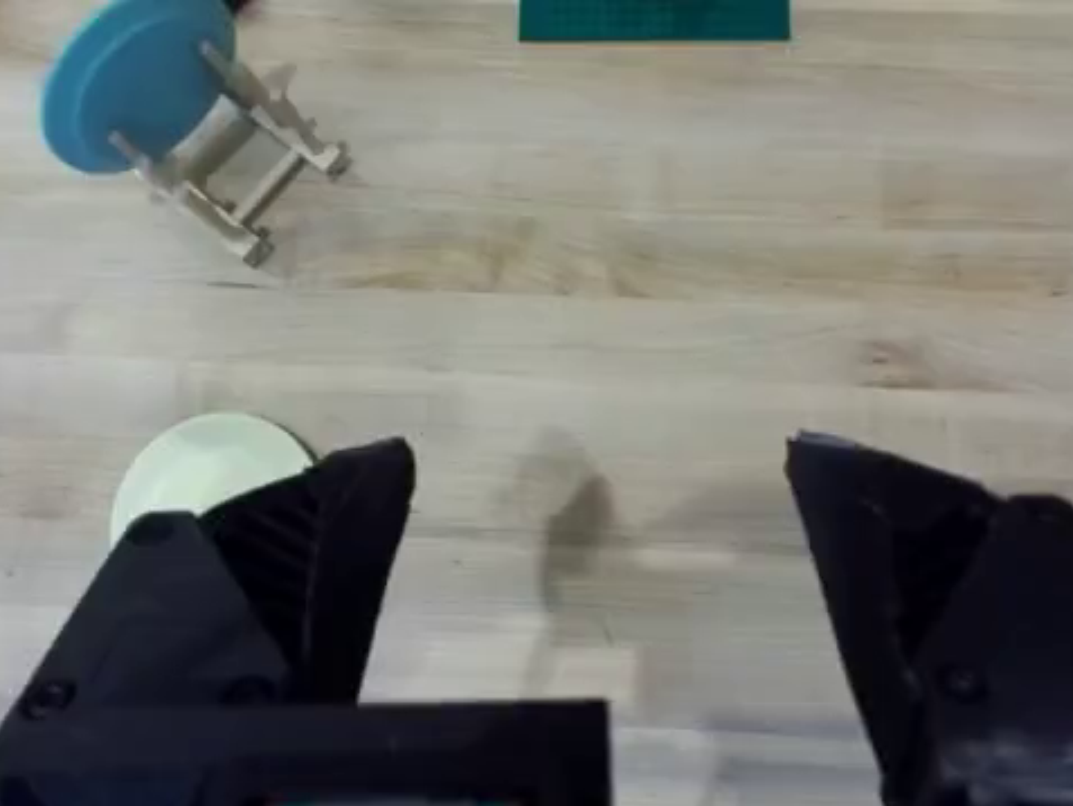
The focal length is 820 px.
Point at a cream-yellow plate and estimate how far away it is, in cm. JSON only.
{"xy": [221, 453], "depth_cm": 44.3}
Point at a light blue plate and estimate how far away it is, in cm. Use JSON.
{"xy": [131, 82], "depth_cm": 39.8}
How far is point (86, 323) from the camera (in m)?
0.466
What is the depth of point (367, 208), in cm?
47.3
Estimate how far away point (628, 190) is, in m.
0.469
